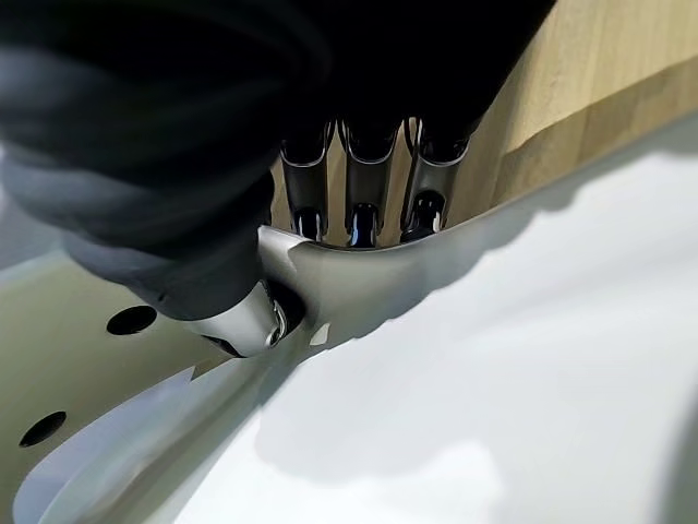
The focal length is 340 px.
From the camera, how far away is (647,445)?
0.249 ft

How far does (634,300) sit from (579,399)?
38 millimetres

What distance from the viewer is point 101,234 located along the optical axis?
0.192 ft

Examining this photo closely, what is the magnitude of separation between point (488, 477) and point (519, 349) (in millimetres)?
36

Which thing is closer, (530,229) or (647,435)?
(647,435)

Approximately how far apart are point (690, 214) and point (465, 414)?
0.09 m

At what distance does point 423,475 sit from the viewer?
0.09 meters

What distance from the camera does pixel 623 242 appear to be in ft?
0.35

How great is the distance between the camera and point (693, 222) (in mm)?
102

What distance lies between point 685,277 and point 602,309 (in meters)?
0.02

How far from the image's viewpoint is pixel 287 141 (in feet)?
0.39

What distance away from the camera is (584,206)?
11.4 centimetres

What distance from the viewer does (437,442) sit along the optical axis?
88 mm

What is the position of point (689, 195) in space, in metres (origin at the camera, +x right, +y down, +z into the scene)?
(0.110, -0.025, 0.105)

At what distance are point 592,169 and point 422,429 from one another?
108mm

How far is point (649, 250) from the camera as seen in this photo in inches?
4.05

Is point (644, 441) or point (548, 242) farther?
point (548, 242)

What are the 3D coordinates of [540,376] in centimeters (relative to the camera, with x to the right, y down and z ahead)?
(5.5, 2.6, 9.2)

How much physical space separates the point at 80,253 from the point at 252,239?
3.2 centimetres

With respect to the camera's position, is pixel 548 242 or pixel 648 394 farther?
pixel 548 242

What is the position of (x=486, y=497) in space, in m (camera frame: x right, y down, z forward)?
(0.034, 0.048, 0.077)
